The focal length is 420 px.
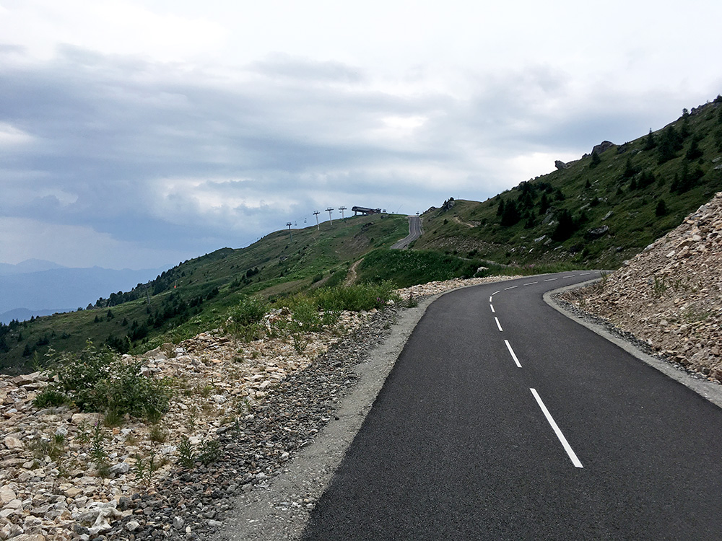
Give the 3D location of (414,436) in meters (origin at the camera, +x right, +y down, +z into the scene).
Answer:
(0.87, 2.67, 6.74)

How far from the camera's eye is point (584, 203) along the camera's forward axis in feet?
211

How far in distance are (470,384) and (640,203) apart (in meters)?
55.6

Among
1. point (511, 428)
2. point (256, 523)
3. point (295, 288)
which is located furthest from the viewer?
point (295, 288)

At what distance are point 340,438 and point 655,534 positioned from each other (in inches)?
163

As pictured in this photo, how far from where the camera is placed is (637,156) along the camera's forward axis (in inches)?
2739

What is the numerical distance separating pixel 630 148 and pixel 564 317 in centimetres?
7635

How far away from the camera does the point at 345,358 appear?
38.1 feet

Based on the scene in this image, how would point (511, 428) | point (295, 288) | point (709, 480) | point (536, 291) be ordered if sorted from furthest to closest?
point (295, 288)
point (536, 291)
point (511, 428)
point (709, 480)

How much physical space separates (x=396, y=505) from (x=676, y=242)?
60.9 ft

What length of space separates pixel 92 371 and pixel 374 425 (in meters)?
5.39

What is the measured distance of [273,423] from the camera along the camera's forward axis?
736cm

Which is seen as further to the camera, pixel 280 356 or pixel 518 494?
pixel 280 356

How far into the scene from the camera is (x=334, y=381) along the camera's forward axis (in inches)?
380

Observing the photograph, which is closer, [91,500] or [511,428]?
[91,500]

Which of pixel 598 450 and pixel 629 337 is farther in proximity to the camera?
pixel 629 337

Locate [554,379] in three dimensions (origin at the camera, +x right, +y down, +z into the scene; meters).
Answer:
(4.48, 2.54, 9.70)

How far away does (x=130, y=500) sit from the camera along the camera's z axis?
16.4 ft

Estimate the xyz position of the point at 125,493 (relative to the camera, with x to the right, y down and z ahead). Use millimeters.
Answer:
(-2931, 2787, 5211)

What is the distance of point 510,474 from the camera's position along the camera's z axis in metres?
5.64

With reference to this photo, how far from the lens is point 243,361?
1057 cm

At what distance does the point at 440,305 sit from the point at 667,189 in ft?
157

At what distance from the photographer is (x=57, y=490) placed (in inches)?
199
